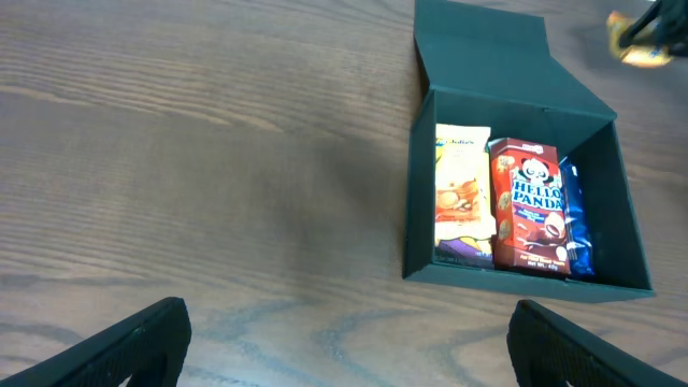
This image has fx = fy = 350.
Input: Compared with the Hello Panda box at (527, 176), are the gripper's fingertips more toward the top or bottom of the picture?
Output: The gripper's fingertips are closer to the bottom edge than the Hello Panda box at (527, 176).
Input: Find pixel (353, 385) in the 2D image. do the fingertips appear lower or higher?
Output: In the 2D image, the fingertips appear higher than pixel (353, 385).
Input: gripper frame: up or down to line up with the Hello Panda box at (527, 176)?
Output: In the tool frame, the vertical direction toward the Hello Panda box at (527, 176) is down.
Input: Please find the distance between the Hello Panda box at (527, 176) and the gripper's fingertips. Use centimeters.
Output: Around 33 cm to the Hello Panda box at (527, 176).
